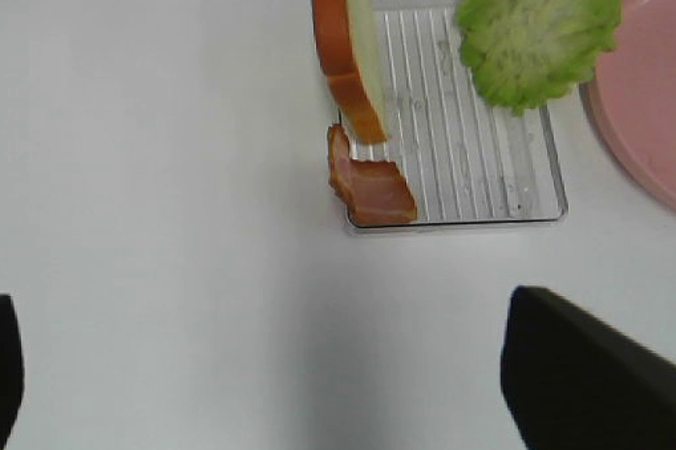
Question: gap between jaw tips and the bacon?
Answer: Distance from the claw tips to the bacon is estimated at 33.1 cm.

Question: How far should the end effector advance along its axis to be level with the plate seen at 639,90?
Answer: Depth-wise, along the approach, the plate seen at 639,90 lies in front of the fingers by 34.9 cm.

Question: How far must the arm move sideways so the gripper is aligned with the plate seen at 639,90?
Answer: The left-right offset of the plate seen at 639,90 with respect to the end effector is 27.2 cm right.

